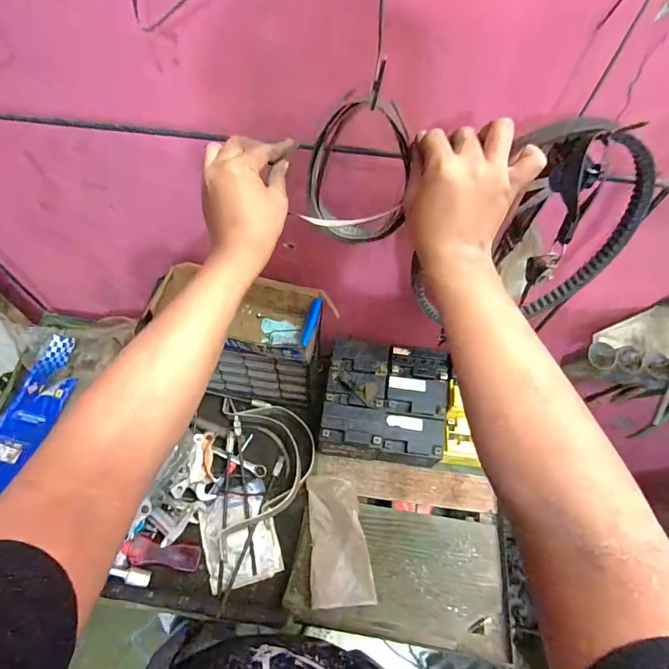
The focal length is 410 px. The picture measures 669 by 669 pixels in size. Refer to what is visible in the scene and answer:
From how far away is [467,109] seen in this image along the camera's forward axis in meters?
0.469

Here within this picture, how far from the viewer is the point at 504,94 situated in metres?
0.453

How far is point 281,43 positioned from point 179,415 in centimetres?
38.1

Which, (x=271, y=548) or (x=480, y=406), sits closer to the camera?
(x=480, y=406)

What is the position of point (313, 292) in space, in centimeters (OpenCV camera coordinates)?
(-3.6, -6.3, 65.4)

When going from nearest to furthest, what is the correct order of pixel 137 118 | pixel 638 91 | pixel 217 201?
1. pixel 217 201
2. pixel 638 91
3. pixel 137 118

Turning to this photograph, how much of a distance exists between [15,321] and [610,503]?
1.046 m

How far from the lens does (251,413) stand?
0.790 m

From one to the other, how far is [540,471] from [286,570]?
0.524 metres

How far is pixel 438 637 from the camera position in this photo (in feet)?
2.085

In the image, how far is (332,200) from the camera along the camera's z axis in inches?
21.32

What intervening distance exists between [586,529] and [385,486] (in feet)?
1.677

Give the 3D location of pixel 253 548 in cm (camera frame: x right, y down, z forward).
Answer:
(-13.9, 36.8, 67.0)

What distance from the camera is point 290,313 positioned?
2.265 feet

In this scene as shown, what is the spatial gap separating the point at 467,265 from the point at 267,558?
579 mm

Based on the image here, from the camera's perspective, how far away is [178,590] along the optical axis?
0.626 meters

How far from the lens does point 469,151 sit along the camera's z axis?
369 millimetres

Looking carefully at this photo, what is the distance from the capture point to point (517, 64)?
1.417ft

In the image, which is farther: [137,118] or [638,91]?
[137,118]

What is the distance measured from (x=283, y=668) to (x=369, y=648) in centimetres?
120.2

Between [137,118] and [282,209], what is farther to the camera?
[137,118]

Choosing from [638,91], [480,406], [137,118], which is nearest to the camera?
[480,406]

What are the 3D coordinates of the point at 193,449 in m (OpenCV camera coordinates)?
(-0.256, 0.209, 0.712)
